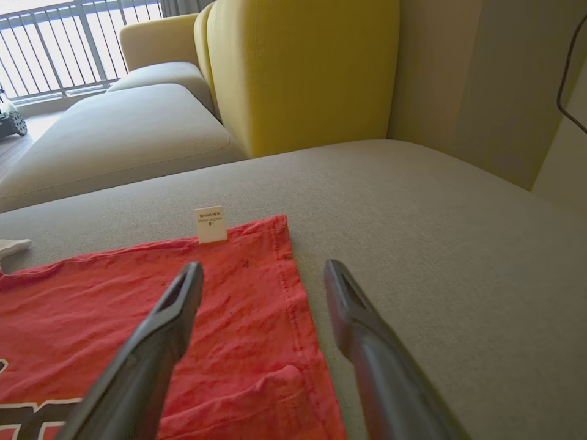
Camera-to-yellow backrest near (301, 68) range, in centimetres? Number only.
59.7

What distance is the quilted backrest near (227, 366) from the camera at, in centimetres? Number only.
Not in the image.

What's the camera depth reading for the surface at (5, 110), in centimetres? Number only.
228.2

